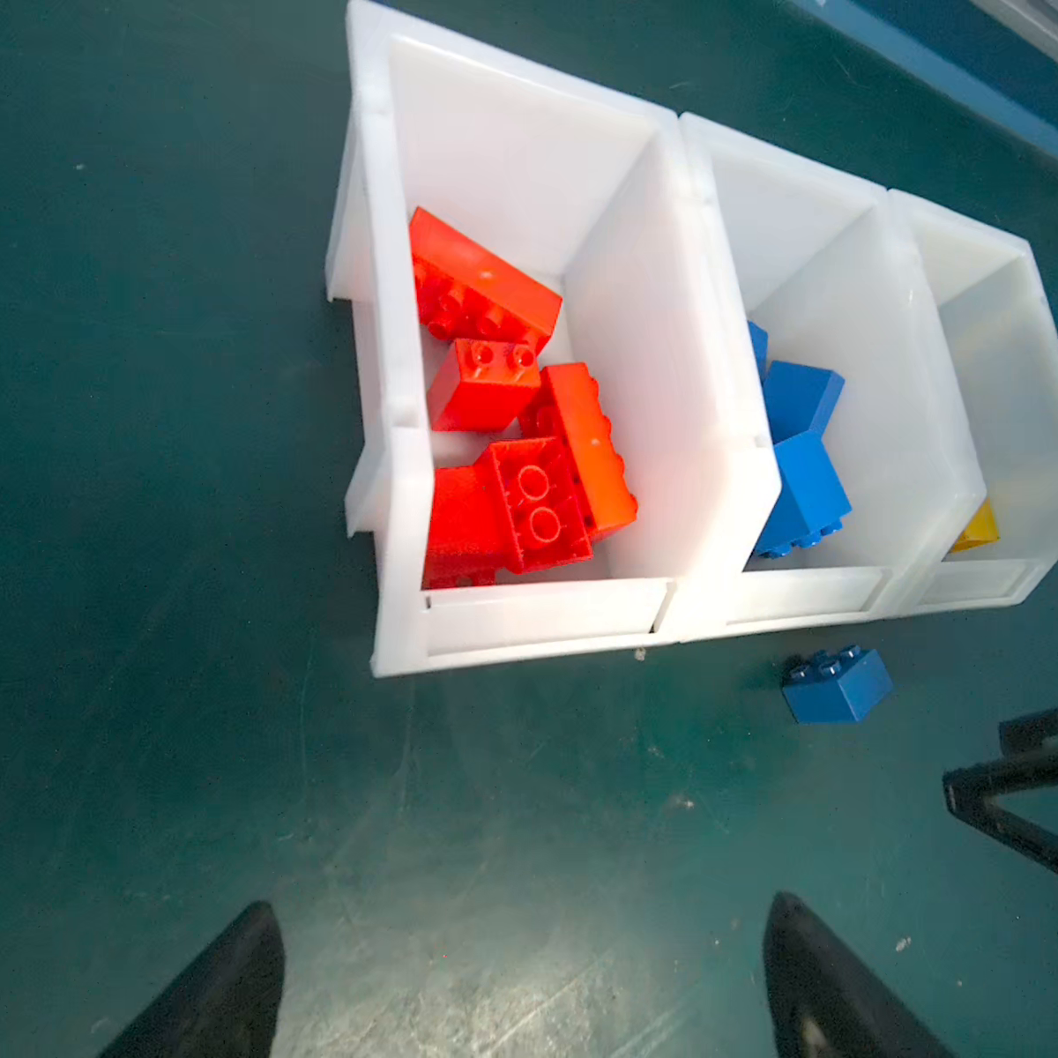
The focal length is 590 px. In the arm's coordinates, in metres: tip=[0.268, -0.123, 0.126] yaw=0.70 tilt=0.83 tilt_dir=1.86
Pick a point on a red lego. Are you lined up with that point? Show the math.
Red lego: at (481, 391)
Where the gripper would land if it went straight down: (372, 826)
Gap right in the picture ≈ 0.025 m
Gap up in the picture ≈ 0.142 m
Picture right, in the arm's axes = (cos(yaw), sin(yaw)) = (cos(0.70), sin(0.70)) = (0.765, 0.644)
Picture up, in the arm's axes = (-sin(yaw), cos(yaw)) = (-0.644, 0.765)
Move = gap right × picture right + gap up × picture up = 0.025 × (0.765, 0.644) + 0.142 × (-0.644, 0.765) = (-0.072, 0.125) m
New position = tip + move = (0.268, -0.123) + (-0.072, 0.125) = (0.196, 0.002) m
Distance to move = √((-0.072)² + 0.125²) = 0.144 m
Lined up (within 0.02 m)? 0.144 ≥ 0.02, so no
